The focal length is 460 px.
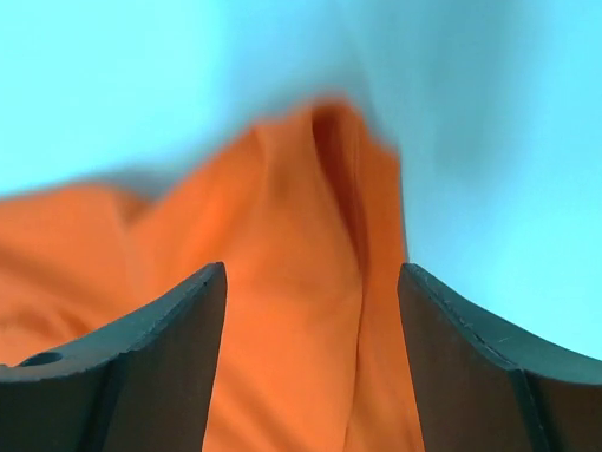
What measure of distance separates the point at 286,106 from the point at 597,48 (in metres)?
0.13

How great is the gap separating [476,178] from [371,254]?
5.8 cm

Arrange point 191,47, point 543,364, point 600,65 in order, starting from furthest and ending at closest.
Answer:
1. point 191,47
2. point 600,65
3. point 543,364

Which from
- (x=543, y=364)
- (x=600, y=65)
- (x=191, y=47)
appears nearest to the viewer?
(x=543, y=364)

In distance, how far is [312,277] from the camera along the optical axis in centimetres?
22.1

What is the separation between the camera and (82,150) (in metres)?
0.28

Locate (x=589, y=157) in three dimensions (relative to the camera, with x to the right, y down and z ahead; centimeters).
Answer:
(11.6, -2.8, 17.8)

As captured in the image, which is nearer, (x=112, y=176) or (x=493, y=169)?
(x=493, y=169)

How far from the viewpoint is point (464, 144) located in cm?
19.5

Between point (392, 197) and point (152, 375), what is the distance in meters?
0.15

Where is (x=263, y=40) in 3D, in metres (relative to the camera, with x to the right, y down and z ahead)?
(-0.019, -0.088, 0.215)

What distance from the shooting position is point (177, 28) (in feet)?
0.75

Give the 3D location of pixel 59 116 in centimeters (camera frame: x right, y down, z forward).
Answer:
(-14.8, -6.7, 27.3)

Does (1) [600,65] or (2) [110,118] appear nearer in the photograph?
(1) [600,65]

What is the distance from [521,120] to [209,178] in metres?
0.14

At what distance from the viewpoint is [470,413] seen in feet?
0.29

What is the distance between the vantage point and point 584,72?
0.559 ft

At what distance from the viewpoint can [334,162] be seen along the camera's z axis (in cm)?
20.4

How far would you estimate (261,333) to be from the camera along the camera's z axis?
23.9cm

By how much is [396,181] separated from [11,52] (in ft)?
0.80

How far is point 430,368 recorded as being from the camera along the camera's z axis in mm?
113

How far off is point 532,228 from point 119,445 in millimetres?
183
